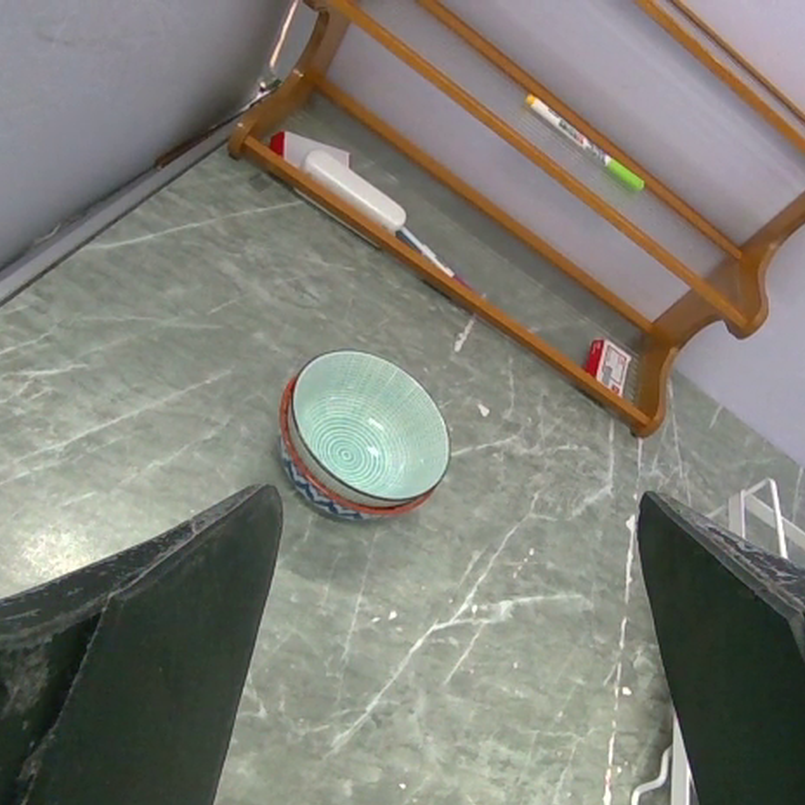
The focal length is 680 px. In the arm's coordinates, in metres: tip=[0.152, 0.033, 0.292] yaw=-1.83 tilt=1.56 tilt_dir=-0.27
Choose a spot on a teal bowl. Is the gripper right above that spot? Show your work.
Teal bowl: pixel (370, 425)
Spot straight below the gripper: (149, 762)
Gap right in the image ≈ 0.074 m
Gap up in the image ≈ 0.213 m
Image right, in the arm's axes = (cos(yaw), sin(yaw)) = (cos(-1.83), sin(-1.83)) = (-0.256, -0.967)
Image up, in the arm's axes = (-sin(yaw), cos(yaw)) = (0.967, -0.256)
Move = gap right × image right + gap up × image up = 0.074 × (-0.256, -0.967) + 0.213 × (0.967, -0.256) = (0.187, -0.126) m
New position = tip + move = (0.152, 0.033) + (0.187, -0.126) = (0.339, -0.093) m
Distance to move = √(0.187² + (-0.126)²) = 0.225 m
Lined up (within 0.02 m)? 0.225 ≥ 0.02, so no
